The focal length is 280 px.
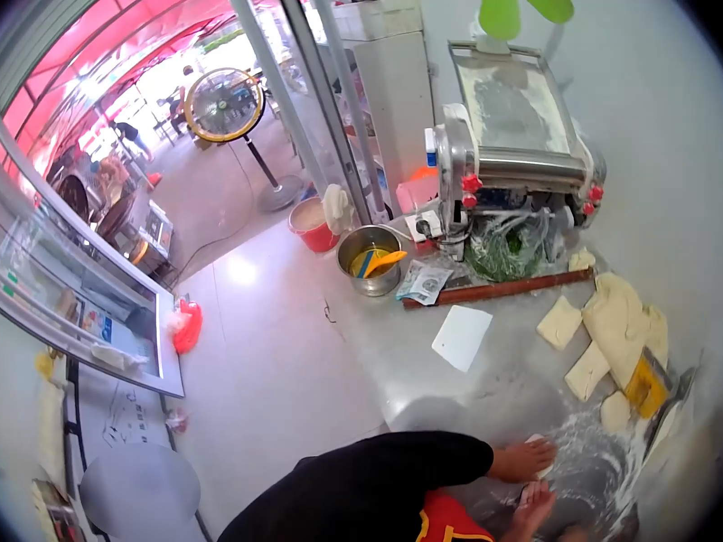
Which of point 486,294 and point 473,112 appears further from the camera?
point 486,294

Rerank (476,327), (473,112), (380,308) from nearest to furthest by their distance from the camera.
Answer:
(473,112) < (476,327) < (380,308)

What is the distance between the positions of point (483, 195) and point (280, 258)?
4.973ft

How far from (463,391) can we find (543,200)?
21.69 inches

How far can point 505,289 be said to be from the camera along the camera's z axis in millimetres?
601

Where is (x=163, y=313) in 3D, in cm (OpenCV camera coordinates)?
(-141.3, 30.4, 160.4)

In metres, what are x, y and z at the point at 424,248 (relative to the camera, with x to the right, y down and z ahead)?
(0.172, -0.063, 0.750)

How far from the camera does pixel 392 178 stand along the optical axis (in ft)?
4.08

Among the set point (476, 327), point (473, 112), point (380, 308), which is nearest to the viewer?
point (473, 112)

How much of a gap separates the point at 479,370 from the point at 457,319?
0.13m

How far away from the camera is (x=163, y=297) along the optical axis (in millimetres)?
1700

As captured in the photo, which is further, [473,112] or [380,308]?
[380,308]

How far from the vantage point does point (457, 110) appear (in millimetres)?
471

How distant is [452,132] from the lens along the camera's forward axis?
0.44 metres

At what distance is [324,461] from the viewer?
0.742 ft

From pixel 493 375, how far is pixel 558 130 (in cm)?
56.5

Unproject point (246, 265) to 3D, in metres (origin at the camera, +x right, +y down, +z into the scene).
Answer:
(-0.845, -0.041, 1.916)

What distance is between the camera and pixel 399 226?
77.9cm

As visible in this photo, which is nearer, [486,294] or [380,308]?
[486,294]

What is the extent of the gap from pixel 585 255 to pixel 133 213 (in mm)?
2803

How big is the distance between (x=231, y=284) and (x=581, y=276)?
6.550 feet

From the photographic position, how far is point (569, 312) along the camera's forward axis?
0.55 m

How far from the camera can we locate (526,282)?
1.947 feet
